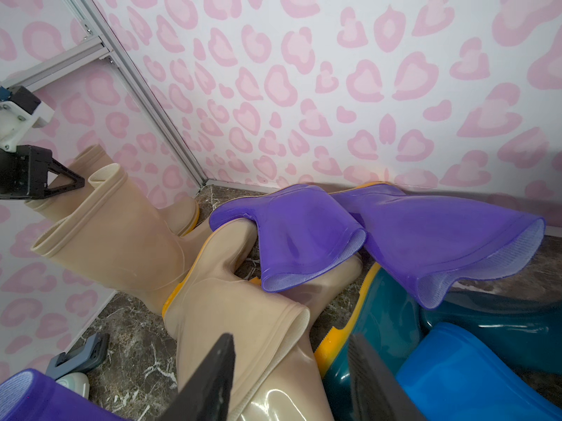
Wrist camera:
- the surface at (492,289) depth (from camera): 344mm
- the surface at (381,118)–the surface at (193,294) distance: 421mm
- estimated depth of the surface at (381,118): 403mm
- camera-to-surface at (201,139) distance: 686mm
